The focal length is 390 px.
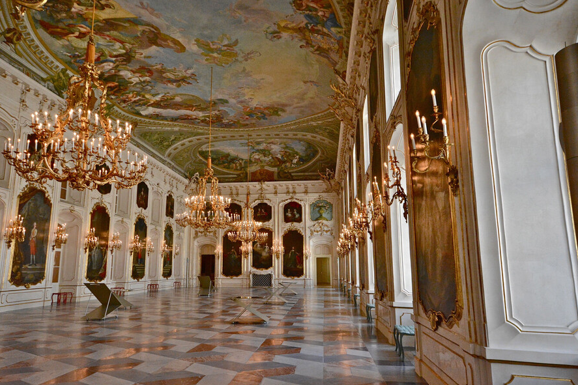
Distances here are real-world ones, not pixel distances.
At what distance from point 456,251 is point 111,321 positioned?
8.29 metres

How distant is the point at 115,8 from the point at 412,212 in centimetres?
943

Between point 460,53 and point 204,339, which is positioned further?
point 204,339

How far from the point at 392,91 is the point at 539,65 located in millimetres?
4126

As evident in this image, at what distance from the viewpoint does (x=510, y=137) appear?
3197mm

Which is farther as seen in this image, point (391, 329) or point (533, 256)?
point (391, 329)

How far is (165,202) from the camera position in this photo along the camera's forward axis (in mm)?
22709

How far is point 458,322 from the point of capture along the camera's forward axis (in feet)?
11.4

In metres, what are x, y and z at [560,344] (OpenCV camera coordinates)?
(1.94, 1.10, 2.84)

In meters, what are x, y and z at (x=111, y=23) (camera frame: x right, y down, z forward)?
(-4.93, -4.71, 10.76)

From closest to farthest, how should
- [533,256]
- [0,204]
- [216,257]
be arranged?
[533,256] → [0,204] → [216,257]

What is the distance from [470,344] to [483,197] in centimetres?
117

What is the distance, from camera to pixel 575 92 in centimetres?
235

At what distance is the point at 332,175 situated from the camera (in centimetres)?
2532

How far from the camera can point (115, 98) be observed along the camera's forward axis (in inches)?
604

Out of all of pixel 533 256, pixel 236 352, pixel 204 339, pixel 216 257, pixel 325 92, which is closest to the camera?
pixel 533 256

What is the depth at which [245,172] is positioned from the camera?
27043mm

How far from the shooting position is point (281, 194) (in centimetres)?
2705

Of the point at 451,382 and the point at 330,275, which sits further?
the point at 330,275

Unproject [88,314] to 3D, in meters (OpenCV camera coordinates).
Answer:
(-4.83, 2.95, 9.19)

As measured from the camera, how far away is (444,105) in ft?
12.2

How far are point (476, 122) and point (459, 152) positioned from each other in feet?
0.96

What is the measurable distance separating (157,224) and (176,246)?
9.96 ft
